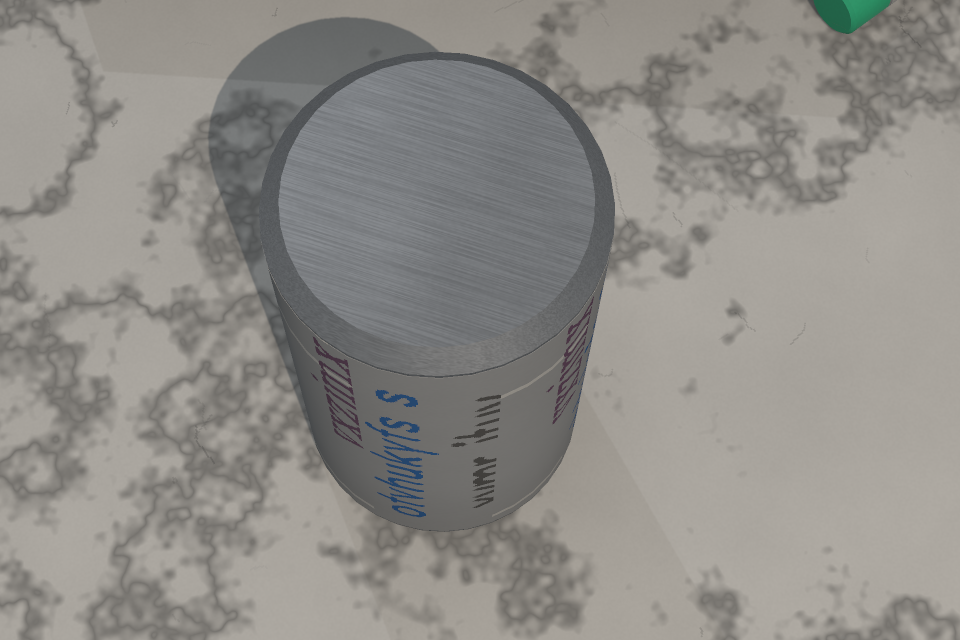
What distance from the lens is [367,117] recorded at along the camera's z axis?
0.317m

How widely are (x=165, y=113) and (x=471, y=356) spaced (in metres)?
0.183

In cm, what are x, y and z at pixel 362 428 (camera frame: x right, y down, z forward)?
(-2.4, 2.2, 34.5)

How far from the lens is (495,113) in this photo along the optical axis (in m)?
0.318

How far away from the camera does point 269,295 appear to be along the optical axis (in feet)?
1.429

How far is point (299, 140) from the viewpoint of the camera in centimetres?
31.5

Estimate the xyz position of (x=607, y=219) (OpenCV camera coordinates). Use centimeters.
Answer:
(2.3, -1.9, 31.3)

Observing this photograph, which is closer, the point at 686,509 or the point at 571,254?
the point at 571,254

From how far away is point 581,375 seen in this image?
363 mm

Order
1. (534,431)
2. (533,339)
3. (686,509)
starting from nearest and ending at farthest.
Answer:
1. (533,339)
2. (534,431)
3. (686,509)

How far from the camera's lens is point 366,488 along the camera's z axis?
0.391 metres

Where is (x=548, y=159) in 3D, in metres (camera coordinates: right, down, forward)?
(0.013, -0.030, 0.314)

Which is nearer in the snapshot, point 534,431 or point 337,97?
point 337,97

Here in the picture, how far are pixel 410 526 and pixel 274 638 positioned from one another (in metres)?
0.042

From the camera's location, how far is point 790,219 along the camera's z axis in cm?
44.5

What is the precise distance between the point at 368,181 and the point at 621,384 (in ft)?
0.443

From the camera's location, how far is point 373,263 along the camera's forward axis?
307 mm

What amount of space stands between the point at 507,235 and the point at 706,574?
0.137 meters

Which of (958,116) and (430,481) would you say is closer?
(430,481)

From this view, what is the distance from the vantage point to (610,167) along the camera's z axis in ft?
1.475

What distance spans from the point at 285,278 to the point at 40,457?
0.140 m

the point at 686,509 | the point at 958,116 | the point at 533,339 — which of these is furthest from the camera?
the point at 958,116

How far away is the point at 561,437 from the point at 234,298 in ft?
0.326
